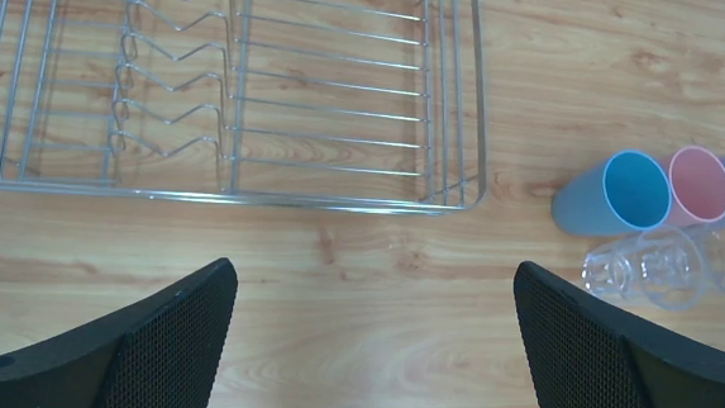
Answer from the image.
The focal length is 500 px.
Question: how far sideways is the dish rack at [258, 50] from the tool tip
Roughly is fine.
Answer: left: 12cm

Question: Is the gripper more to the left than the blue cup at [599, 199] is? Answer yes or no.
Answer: yes

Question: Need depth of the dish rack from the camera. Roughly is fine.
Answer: 51cm

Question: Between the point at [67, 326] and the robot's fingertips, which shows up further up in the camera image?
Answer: the robot's fingertips

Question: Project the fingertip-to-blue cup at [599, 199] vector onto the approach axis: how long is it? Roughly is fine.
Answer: 23cm

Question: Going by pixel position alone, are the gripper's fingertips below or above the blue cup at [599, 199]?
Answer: below

